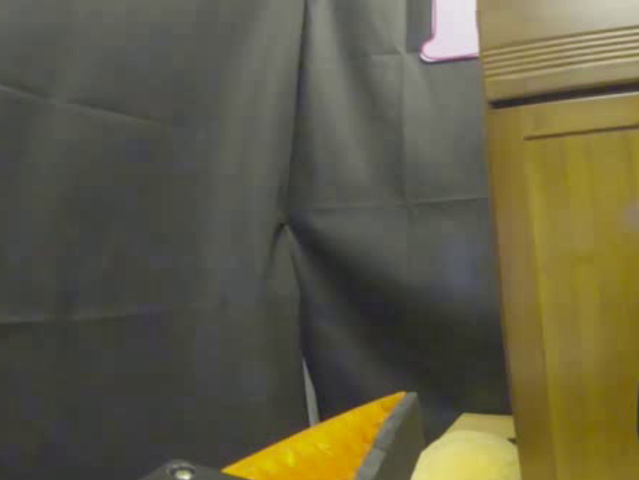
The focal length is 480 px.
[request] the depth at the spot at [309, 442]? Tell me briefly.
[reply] Somewhere near 4.4 inches.
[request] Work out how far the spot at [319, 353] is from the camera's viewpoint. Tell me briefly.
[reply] Roughly 32.4 inches from the viewpoint.
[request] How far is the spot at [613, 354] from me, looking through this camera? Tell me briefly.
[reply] Roughly 10.2 inches.
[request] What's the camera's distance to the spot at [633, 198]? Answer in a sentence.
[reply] It's 9.5 inches away.
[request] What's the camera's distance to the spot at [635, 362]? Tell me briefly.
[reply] Roughly 9.8 inches.
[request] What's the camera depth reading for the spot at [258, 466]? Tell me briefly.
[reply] Depth: 4.0 inches.
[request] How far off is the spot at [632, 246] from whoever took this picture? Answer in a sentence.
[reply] It's 9.7 inches away.
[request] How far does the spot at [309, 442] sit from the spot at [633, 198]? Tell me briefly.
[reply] Estimated: 10.0 inches.
